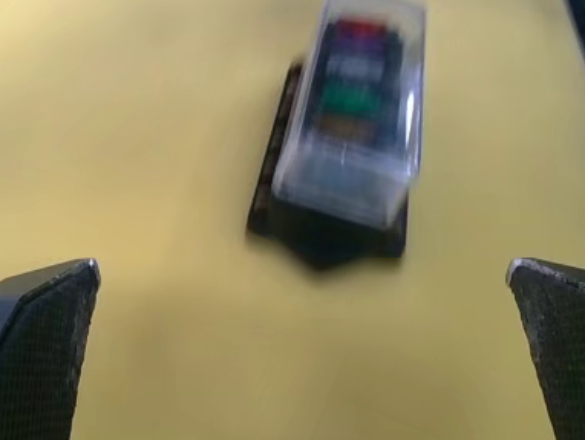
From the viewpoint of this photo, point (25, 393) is 69 mm away.
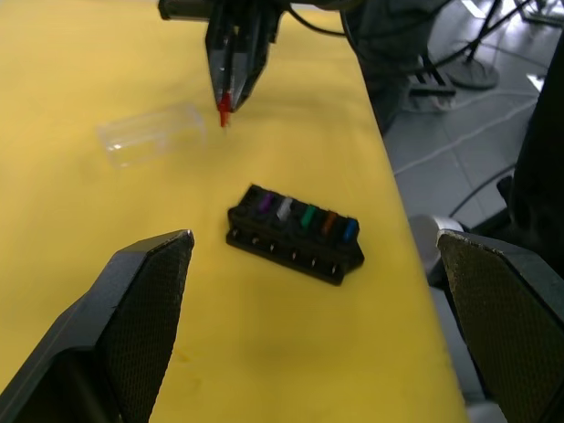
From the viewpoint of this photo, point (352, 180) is 330 mm away.
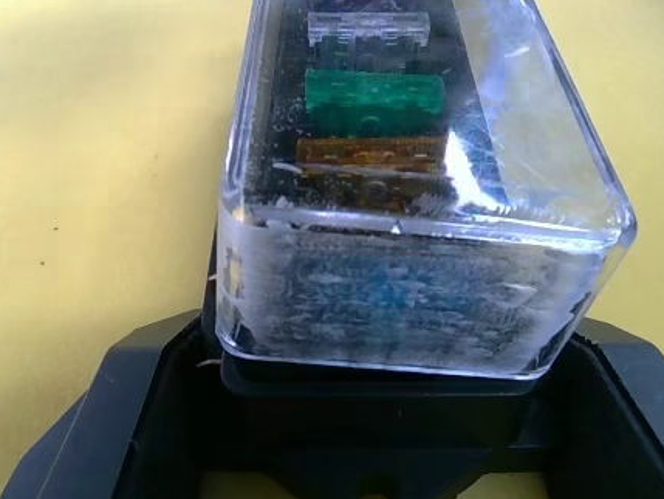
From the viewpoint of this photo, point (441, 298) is 64 mm away.
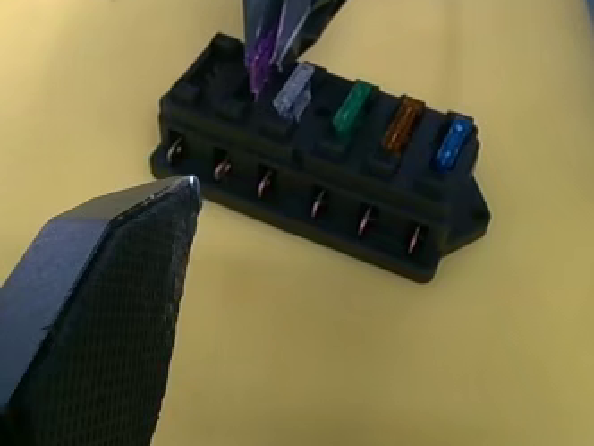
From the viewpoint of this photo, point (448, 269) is 216 mm away.
